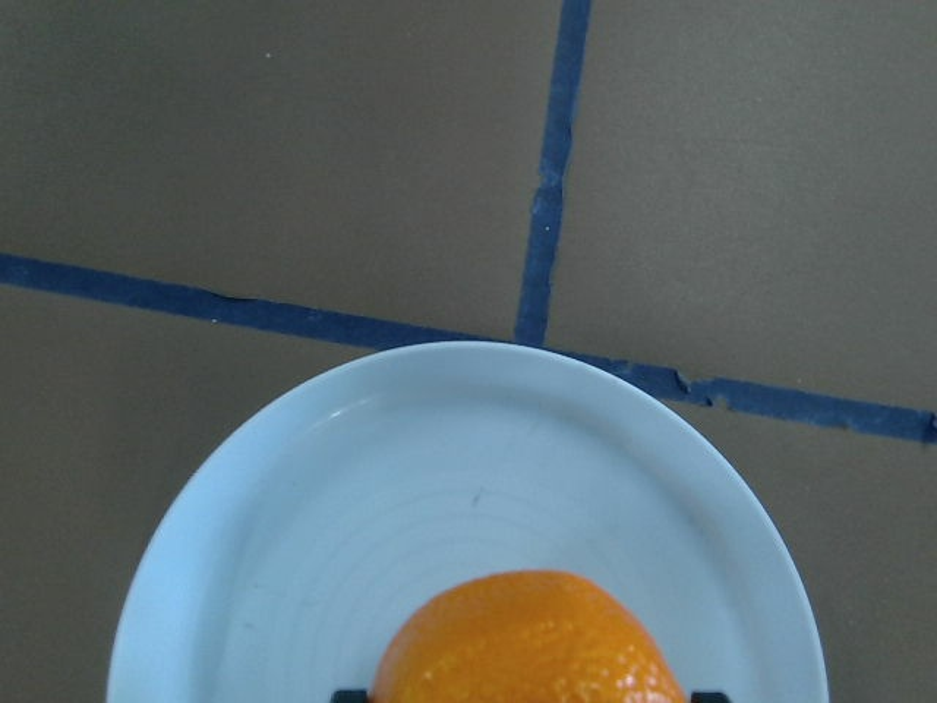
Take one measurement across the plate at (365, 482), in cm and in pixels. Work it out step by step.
Actual size ≈ 18.1 cm
Opposite edges: (161, 522), (770, 522)
Size in pixels = 770 - 161 = 609 px
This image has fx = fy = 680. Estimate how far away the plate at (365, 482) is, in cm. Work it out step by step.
Depth = focal length * actual size / size in pixels = 680 * 18.1 / 609 = 20.2 cm
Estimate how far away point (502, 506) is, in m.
0.211
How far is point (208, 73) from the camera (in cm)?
24.4
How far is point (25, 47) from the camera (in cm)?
24.8
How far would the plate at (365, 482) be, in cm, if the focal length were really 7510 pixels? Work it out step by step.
Depth = focal length * actual size / size in pixels = 7510 * 18.1 / 609 = 223.2 cm
